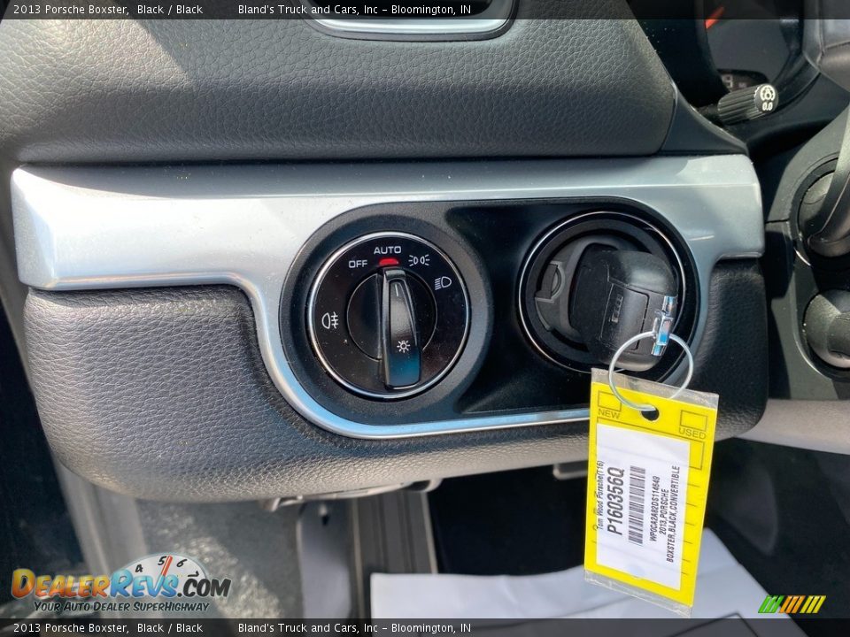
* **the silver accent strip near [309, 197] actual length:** 26.4 cm
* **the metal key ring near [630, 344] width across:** 3.0 cm
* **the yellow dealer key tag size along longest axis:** 7.9 cm
